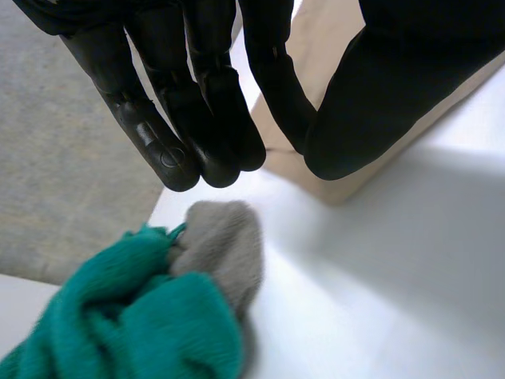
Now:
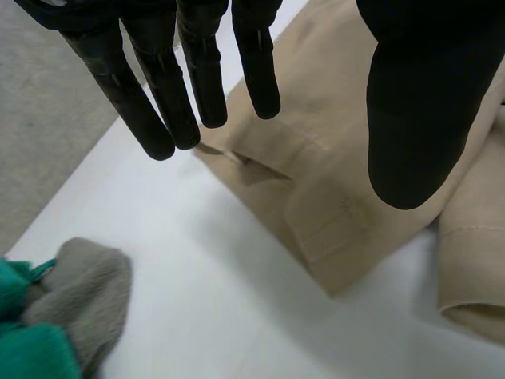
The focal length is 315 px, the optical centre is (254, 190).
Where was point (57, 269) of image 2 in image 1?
[189, 230]
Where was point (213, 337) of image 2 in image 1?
[368, 268]
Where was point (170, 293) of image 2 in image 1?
[306, 232]
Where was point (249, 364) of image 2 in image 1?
[423, 291]
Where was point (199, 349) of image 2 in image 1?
[353, 283]
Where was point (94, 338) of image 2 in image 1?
[238, 283]
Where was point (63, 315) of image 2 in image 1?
[205, 265]
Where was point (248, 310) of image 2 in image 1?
[408, 234]
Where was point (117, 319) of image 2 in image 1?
[255, 265]
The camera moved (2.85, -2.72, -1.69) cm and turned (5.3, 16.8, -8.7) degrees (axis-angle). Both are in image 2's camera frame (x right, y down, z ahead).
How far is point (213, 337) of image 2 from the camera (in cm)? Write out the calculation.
Same point in image 1: (368, 268)
Lens distortion: small
With the camera's turn undone = (368, 268) rotated by (-5.3, -16.8, 8.7) degrees = (258, 304)
Disparity in x = 258 - 213 = 45 px
Pixels from centre = 258 - 254 = 4 px
Depth = (focal length * move right - pixels from centre * move ahead) / disparity = (315 * 2.85 - 4 * (-1.69)) / 45 = (897.75 - (-6.76)) / 45 = 904.51 / 45 = 20.1 cm
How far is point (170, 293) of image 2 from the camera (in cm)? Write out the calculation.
Same point in image 1: (306, 232)
Lens distortion: small
With the camera's turn undone = (306, 232) rotated by (-5.3, -16.8, 8.7) degrees = (204, 263)
Disparity in x = 204 - 170 = 34 px
Pixels from centre = 204 - 254 = -50 px
Depth = (focal length * move right - pixels from centre * move ahead) / disparity = (315 * 2.85 - (-50) * (-1.69)) / 34 = (897.75 - 84.5) / 34 = 813.25 / 34 = 23.9 cm
